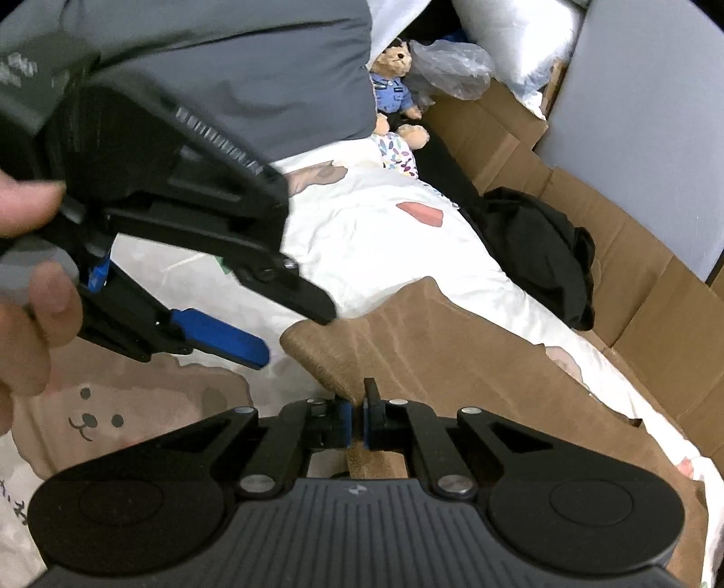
Relative to the point at x=345, y=41, the point at x=472, y=185 is further back by 23.8 cm.
Relative to the camera, the point at x=392, y=499 sits at a depth of 5.2 cm.
The camera sees the point at x=226, y=433 at a depth of 7.1 cm.
The range from the camera to the point at x=195, y=82 is 35.0 cm.
The range from the camera to the point at x=355, y=312 is 35.6 cm.
Seen from the camera, the point at x=197, y=306 lies at a depth of 29.4 cm.
The real-world distance between the point at x=472, y=185 and the point at x=392, y=499 is approximately 73.1 cm.
distance from the point at x=195, y=82 to the point at x=197, y=306 is roughly 32.8 cm
